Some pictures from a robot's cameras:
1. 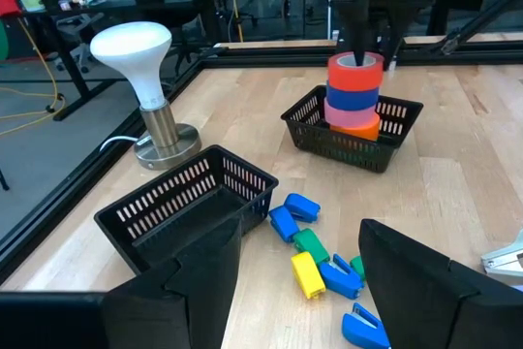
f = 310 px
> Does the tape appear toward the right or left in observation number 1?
right
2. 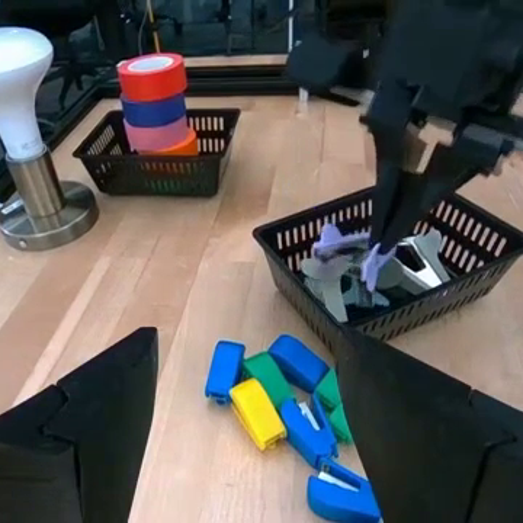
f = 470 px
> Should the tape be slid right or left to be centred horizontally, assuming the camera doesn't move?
right
